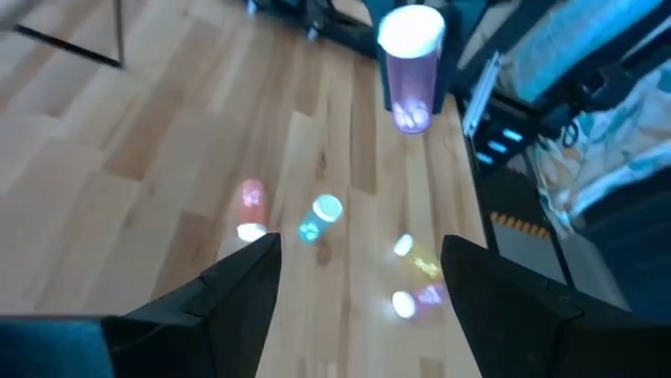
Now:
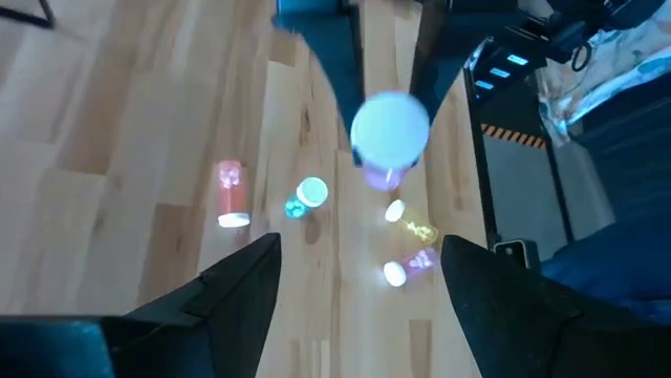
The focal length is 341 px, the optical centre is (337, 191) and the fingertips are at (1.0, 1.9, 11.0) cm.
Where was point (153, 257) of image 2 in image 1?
[171, 260]
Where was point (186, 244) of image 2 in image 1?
[203, 252]
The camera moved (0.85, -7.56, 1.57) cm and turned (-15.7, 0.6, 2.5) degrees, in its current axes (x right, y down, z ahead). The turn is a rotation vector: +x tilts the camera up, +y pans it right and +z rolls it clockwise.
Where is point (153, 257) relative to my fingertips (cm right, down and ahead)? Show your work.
Same point in image 1: (171, 260)
Lens distortion: small
With the camera's turn undone = (171, 260) rotated by (15.7, -0.6, -2.5) degrees = (171, 173)
Parallax in y = 173 - 257 = -84 px
Pixels from centre = 173 - 191 = -18 px
Depth = (focal length × move down - pixels from centre × move ahead) / parallax = (341 × (-7.56) - (-18) × 1.57) / (-84) = (-2577.96 - (-28.26)) / (-84) = -2549.7 / (-84) = 30.4 cm
Right of the camera ≈ -16.6 cm
Down from the camera ≈ 5.9 cm
Offset = (right, down, depth) - fingertips = (-16.6, 5.9, 30.4) - (1.0, 1.9, 11.0) = (-17.6, 4.0, 19.4) cm
Would closing now pinch that exact spot? no
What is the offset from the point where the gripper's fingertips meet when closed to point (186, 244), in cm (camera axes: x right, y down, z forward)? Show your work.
Same point in image 1: (203, 252)
Lens distortion: small
With the camera's turn undone = (203, 252) rotated by (15.7, -0.6, -2.5) degrees = (201, 164)
Parallax in y = 164 - 244 = -80 px
Pixels from centre = 164 - 191 = -27 px
Depth = (focal length × move down - pixels from centre × move ahead) / parallax = (341 × (-7.56) - (-27) × 1.57) / (-80) = (-2577.96 - (-42.39)) / (-80) = -2535.57 / (-80) = 31.7 cm
Right of the camera = (x - centre x) × depth / focal length = (186 - 337) × 31.7 / 341 = -14.0 cm
Down from the camera = (y - centre y) × depth / focal length = (244 - 191) × 31.7 / 341 = 4.9 cm
Offset = (right, down, depth) - fingertips = (-14.0, 4.9, 31.7) - (1.0, 1.9, 11.0) = (-15.0, 3.0, 20.7) cm
Would closing now pinch that exact spot? no
